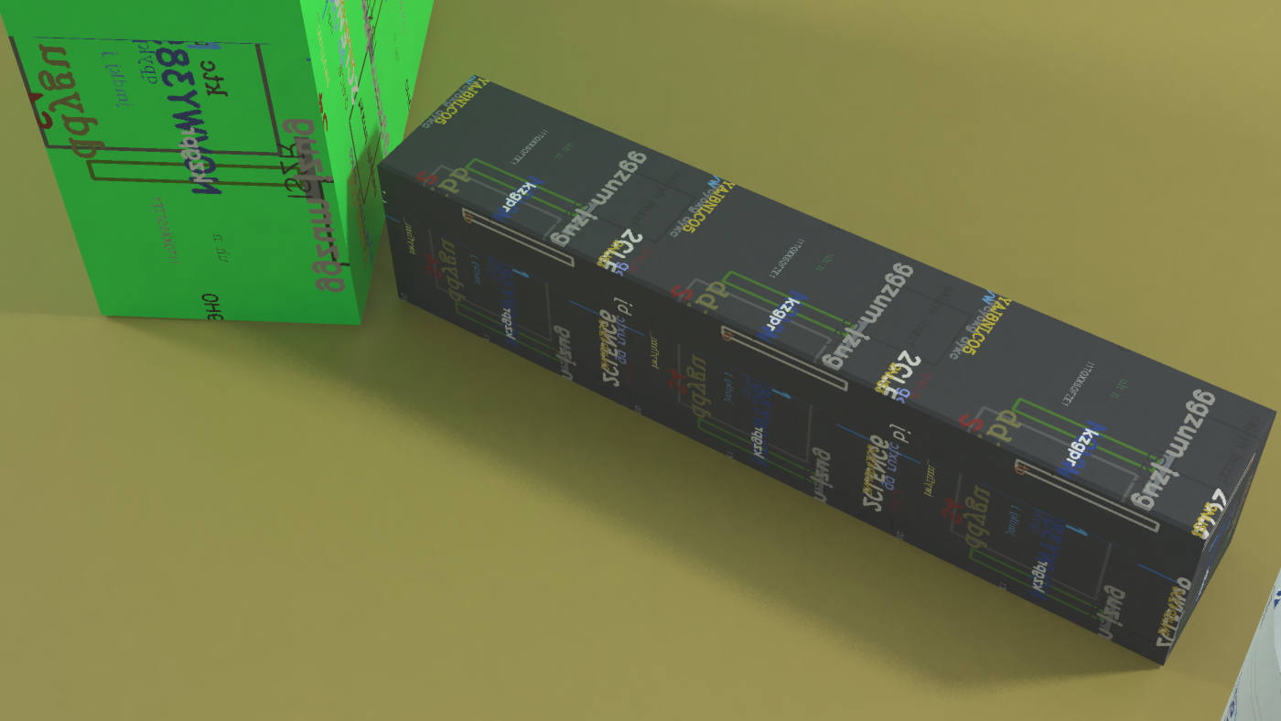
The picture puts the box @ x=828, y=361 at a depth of 0.388 metres.
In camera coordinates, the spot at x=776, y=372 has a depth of 0.398 metres.
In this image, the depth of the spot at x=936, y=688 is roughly 0.388 metres.
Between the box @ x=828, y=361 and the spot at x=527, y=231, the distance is 0.074 metres.
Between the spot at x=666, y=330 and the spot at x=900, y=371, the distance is 0.053 metres.
